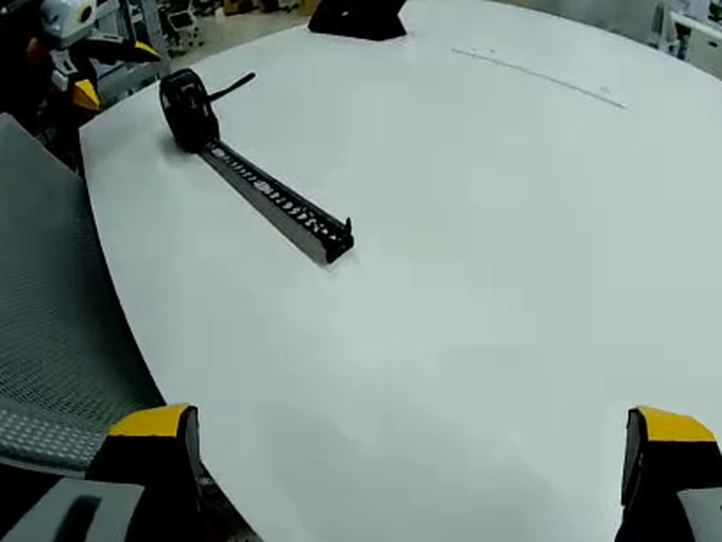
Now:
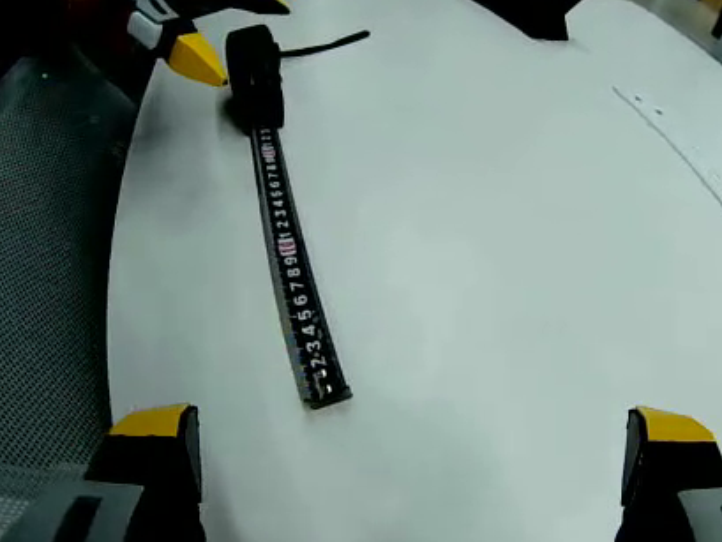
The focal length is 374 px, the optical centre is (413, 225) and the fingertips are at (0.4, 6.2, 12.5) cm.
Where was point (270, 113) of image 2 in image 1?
[208, 132]
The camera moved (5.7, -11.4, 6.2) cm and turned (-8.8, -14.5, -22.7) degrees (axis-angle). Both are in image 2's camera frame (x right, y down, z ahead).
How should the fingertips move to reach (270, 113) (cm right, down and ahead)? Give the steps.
Same point in image 1: (208, 132)
Lens distortion: too large to triangulate
Estimated depth ≈ 30.0 cm
Right of the camera ≈ -12.5 cm
Down from the camera ≈ -9.8 cm
From the fingertips = (right, down, depth) - fingertips = (-12.5, -9.8, 30.0) - (0.4, 6.2, 12.5) = (-12.9, -16.0, 17.5) cm
Is that point where the fingertips would close? no
